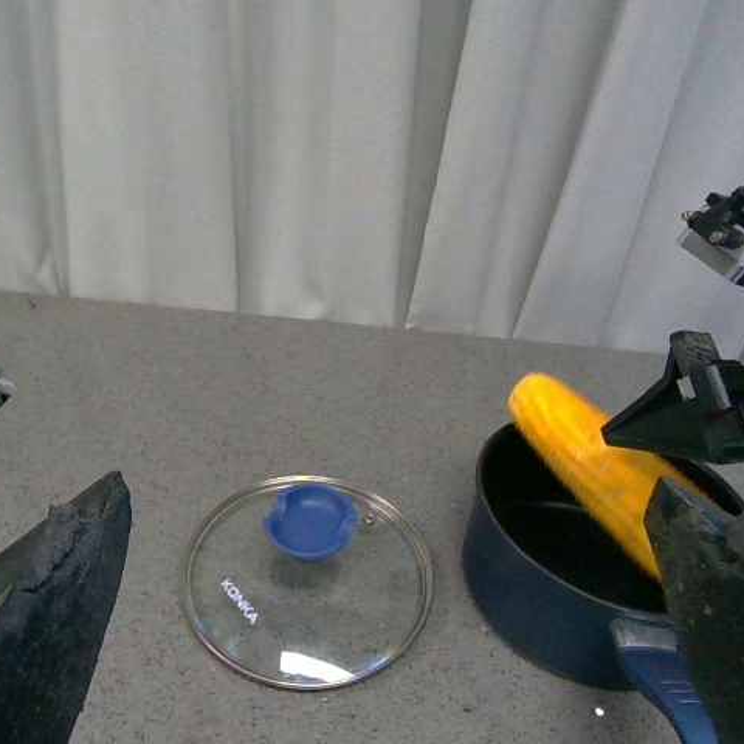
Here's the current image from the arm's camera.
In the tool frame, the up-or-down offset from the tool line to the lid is 25.9 centimetres down.
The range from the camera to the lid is 42.1 centimetres.
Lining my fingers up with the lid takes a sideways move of 2.3 centimetres left.
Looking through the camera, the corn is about 34.6 centimetres away.
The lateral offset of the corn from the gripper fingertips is 15.0 centimetres right.
